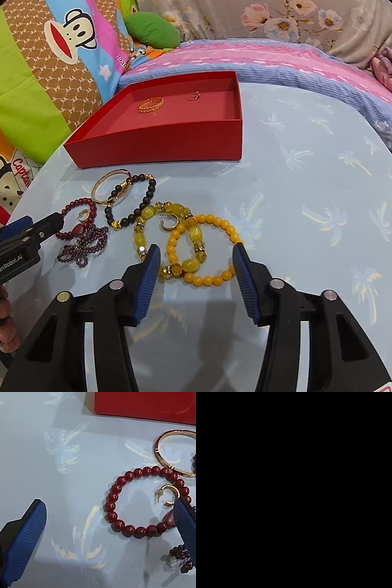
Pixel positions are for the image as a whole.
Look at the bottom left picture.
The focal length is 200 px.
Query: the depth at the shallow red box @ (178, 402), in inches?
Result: Around 6.5 in.
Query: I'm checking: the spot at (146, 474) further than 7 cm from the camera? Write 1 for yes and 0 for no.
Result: 1
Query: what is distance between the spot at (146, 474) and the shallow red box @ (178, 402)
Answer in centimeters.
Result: Around 7.7 cm.
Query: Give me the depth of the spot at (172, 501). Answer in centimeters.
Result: Around 15.2 cm.
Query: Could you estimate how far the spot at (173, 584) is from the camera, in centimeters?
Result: Around 12.2 cm.
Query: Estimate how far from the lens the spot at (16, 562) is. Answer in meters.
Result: Around 0.079 m.
